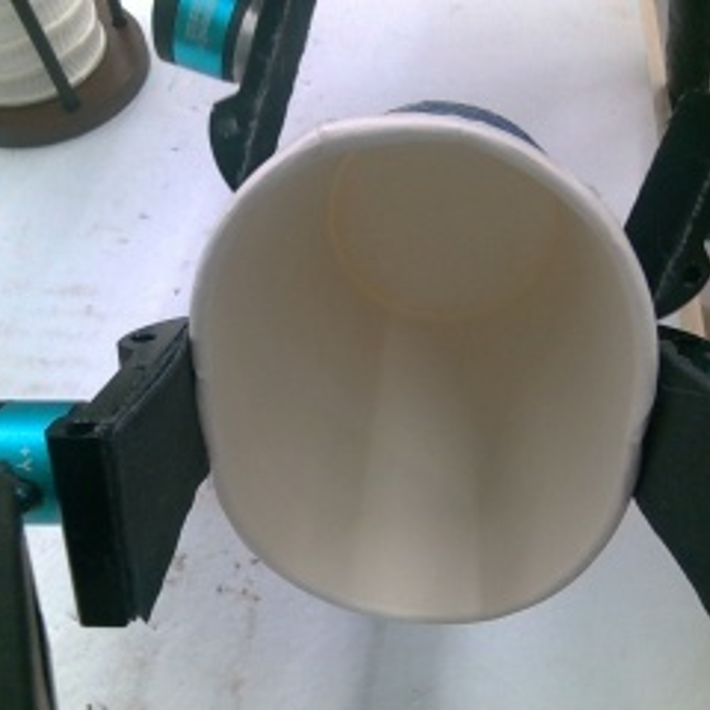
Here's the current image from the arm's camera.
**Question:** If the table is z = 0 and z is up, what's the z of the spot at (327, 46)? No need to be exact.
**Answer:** around 0 cm

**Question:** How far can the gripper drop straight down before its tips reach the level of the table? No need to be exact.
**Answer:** around 11 cm

